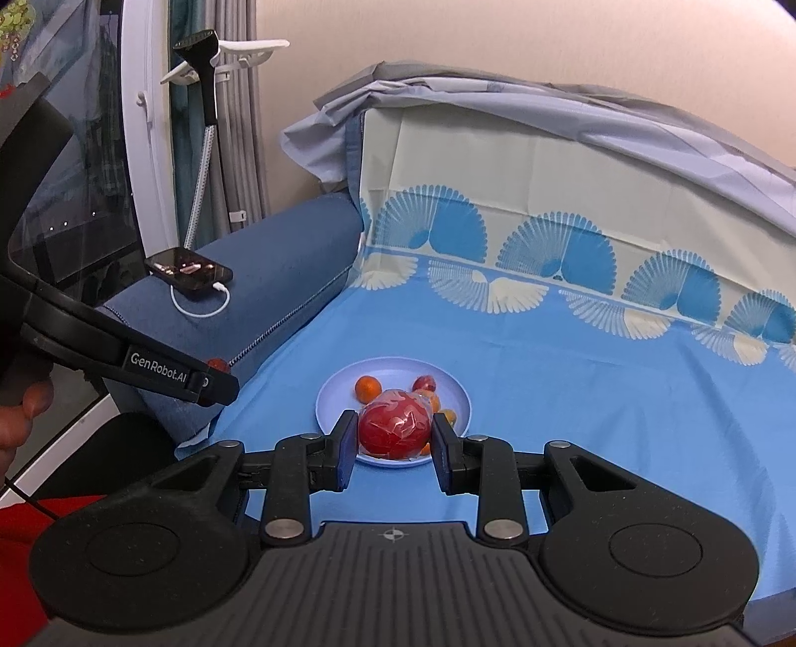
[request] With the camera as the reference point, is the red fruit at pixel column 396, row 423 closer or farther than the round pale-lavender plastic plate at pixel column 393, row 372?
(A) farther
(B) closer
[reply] B
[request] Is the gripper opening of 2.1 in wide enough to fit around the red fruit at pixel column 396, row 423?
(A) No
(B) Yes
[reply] B
